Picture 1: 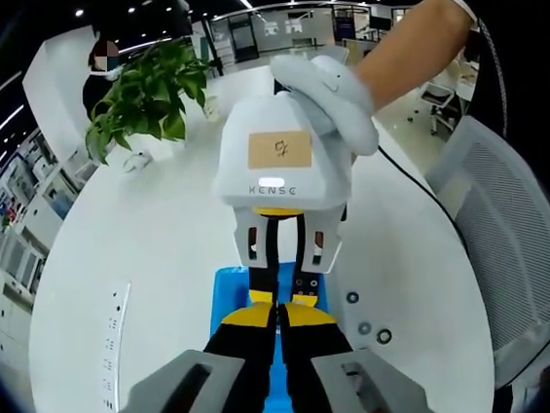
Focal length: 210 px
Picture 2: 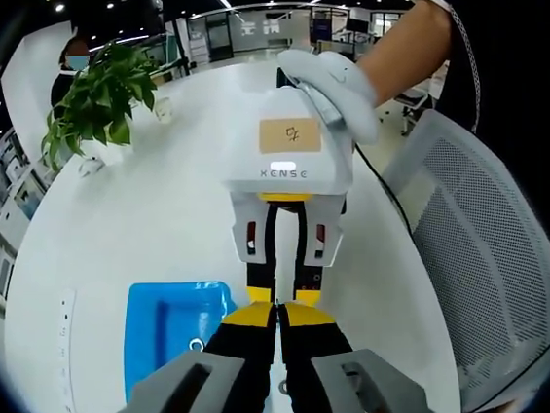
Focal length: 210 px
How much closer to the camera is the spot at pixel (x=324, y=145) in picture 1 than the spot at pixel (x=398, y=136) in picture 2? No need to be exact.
169 centimeters.
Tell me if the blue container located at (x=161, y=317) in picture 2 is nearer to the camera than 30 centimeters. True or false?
True.
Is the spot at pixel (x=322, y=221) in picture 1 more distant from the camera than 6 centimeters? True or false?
True.
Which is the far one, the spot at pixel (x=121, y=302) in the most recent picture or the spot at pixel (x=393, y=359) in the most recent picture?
The spot at pixel (x=121, y=302) in the most recent picture.
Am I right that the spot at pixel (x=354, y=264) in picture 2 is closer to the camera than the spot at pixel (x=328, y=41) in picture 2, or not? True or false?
True.
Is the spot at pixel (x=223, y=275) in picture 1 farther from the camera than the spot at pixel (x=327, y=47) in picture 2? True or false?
False.
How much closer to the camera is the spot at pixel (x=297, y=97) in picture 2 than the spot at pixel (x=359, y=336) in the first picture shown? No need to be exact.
11 centimeters.
